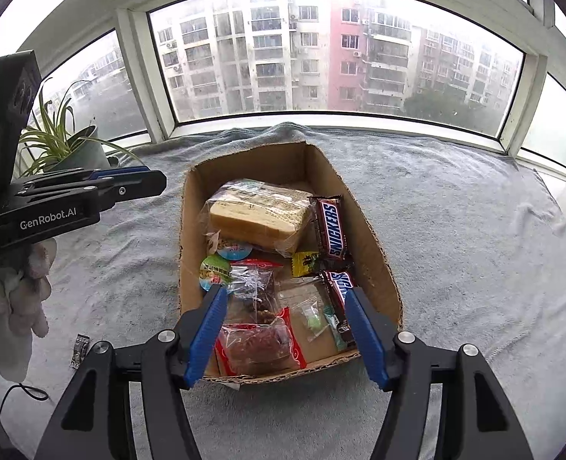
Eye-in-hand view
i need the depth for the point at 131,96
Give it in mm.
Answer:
395 millimeters.
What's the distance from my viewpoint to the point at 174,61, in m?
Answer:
0.348 meters.
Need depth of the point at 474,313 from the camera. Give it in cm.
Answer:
19.5 centimeters.
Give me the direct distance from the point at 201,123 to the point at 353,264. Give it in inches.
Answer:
16.8 inches.
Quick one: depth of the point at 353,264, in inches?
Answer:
9.2 inches.
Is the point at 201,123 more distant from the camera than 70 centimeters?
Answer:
No.
